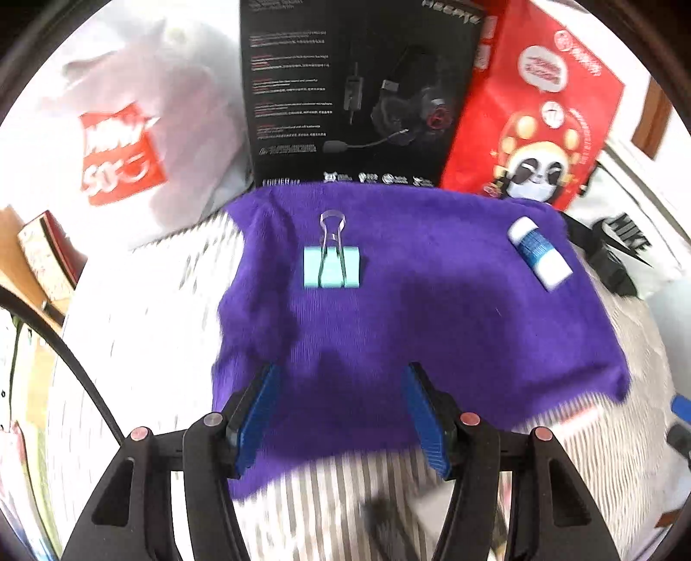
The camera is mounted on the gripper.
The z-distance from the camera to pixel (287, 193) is 216 mm.
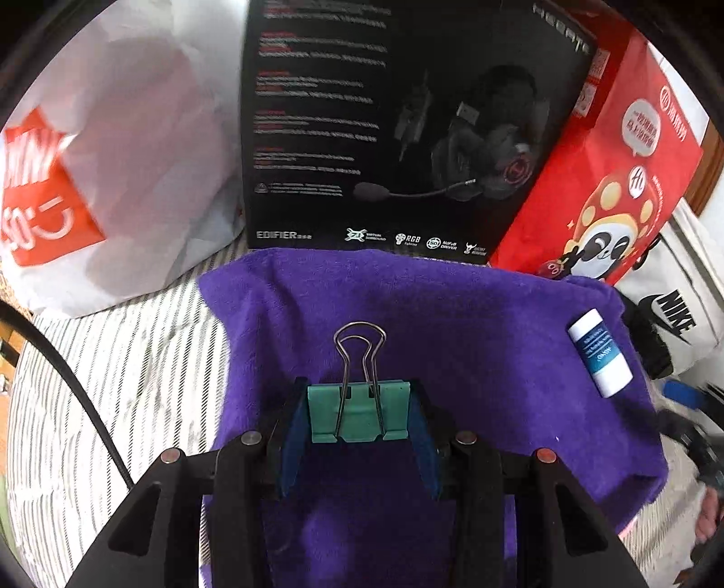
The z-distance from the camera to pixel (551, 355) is 185 mm.
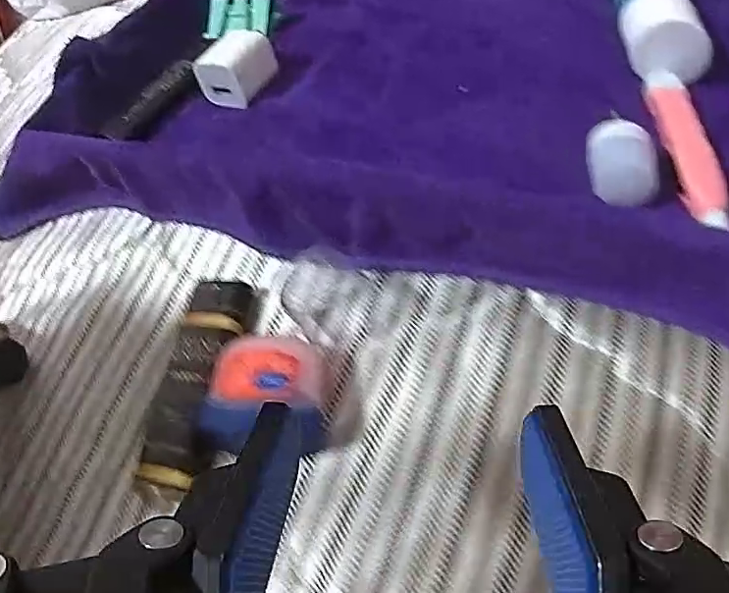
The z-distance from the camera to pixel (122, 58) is 289 mm.
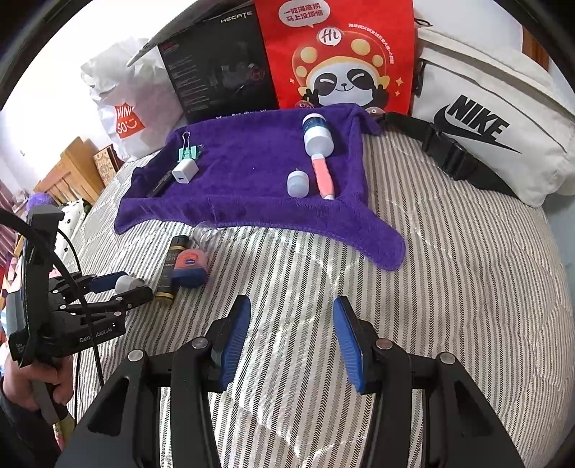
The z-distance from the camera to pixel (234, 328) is 87 mm.
